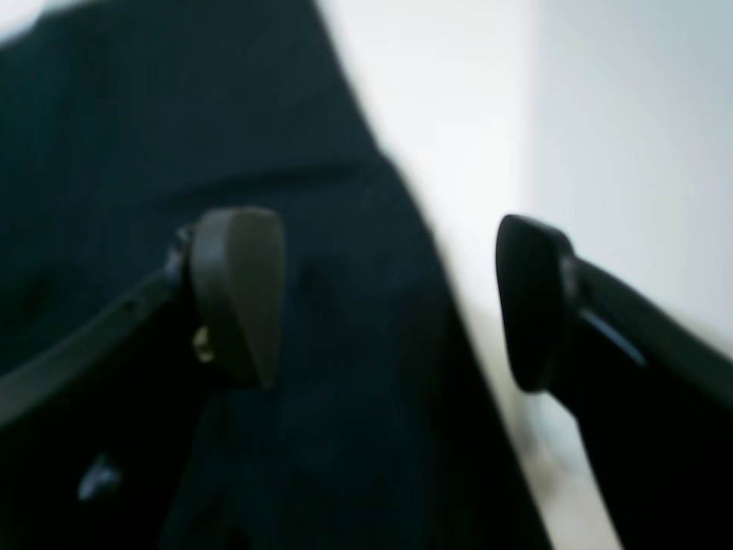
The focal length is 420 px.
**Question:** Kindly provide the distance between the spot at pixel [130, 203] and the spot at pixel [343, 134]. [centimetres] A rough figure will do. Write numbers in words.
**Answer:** Ten centimetres.

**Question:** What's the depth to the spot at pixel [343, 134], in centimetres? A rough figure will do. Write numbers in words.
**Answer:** Seventeen centimetres.

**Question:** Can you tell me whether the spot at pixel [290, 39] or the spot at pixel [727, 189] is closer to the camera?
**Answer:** The spot at pixel [727, 189].

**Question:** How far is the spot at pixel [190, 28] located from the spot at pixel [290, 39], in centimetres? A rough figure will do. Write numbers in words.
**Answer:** Five centimetres.

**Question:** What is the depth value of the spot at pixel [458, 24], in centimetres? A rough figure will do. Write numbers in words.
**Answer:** Eighteen centimetres.

